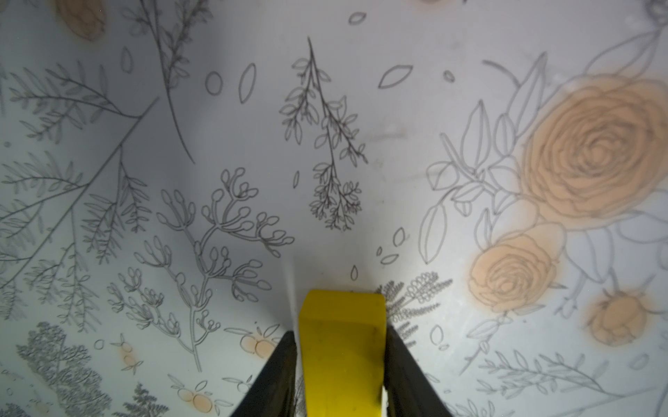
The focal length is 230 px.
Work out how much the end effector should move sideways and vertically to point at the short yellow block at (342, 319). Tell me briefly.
Approximately 0.1 centimeters right and 2.0 centimeters up.

